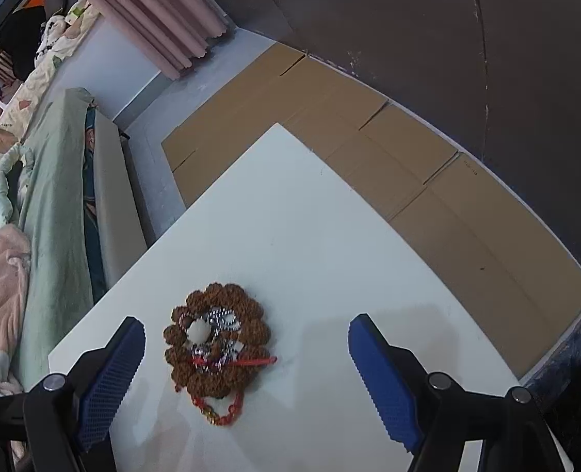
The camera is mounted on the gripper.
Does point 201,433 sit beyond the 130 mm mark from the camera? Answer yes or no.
yes

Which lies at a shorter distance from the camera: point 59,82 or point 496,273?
point 496,273

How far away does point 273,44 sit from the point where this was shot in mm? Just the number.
1198

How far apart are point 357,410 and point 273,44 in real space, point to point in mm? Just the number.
1394

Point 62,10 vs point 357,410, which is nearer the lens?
point 357,410

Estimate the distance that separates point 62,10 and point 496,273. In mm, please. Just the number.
2073

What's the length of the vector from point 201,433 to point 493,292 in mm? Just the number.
569

